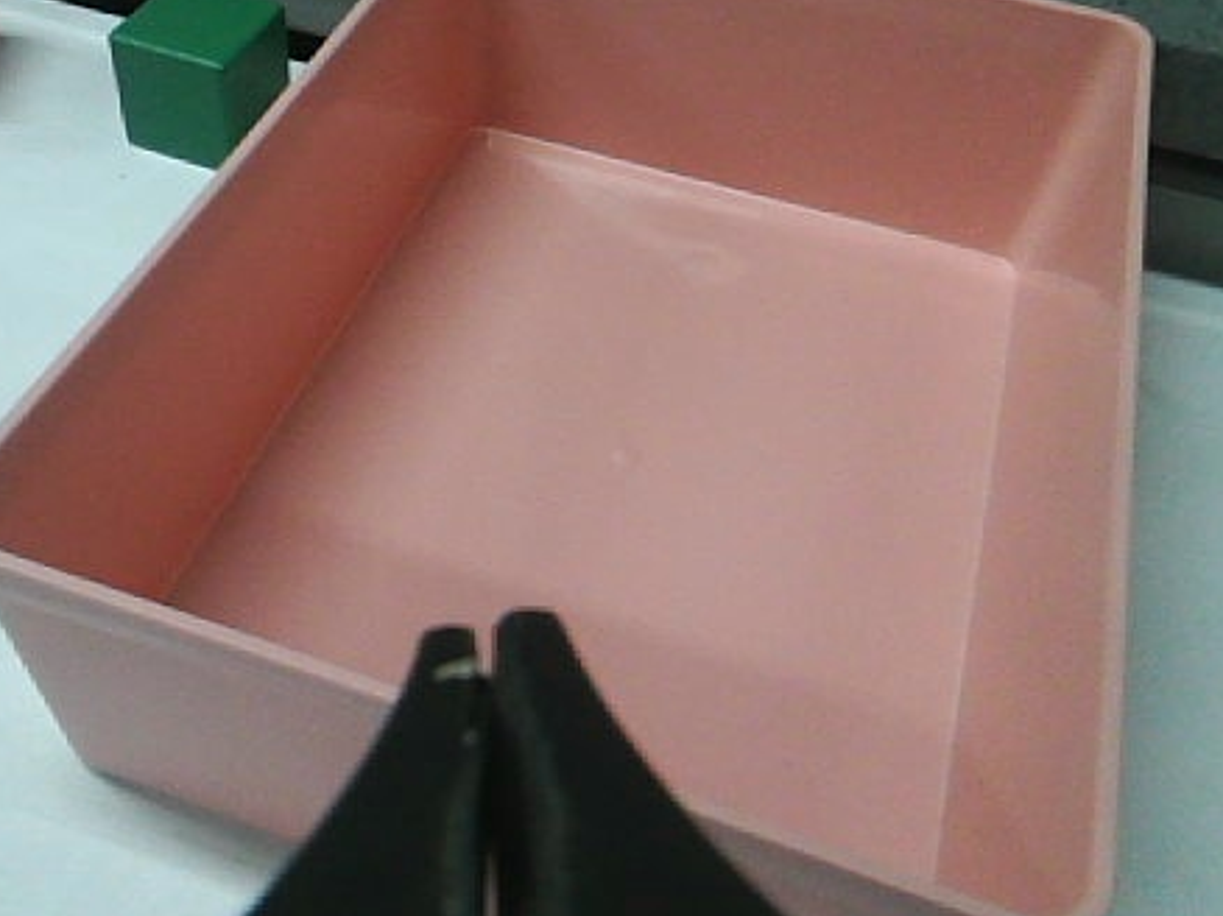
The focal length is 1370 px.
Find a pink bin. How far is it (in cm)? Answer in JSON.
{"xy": [663, 286], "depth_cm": 49.5}
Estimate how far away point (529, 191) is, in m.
0.527
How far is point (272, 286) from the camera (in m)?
0.409
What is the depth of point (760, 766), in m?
0.365
